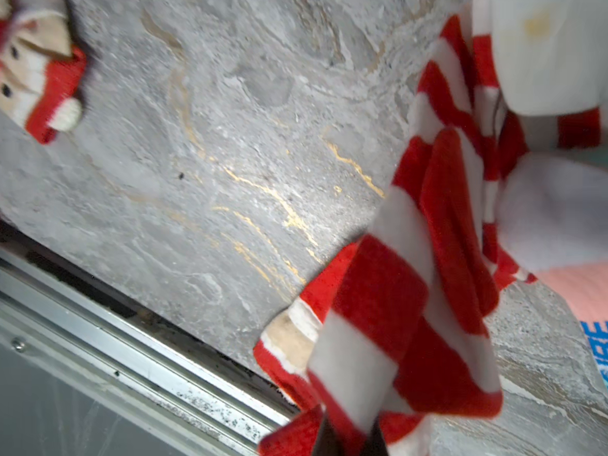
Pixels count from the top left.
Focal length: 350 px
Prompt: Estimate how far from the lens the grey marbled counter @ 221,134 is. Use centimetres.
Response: 20.2

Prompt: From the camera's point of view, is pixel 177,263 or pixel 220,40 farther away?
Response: pixel 177,263

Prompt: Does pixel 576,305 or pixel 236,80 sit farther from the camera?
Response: pixel 236,80

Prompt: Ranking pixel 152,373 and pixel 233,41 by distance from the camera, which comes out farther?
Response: pixel 152,373

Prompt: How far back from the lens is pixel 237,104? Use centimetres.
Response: 19.3

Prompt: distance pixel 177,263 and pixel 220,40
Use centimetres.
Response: 13.2

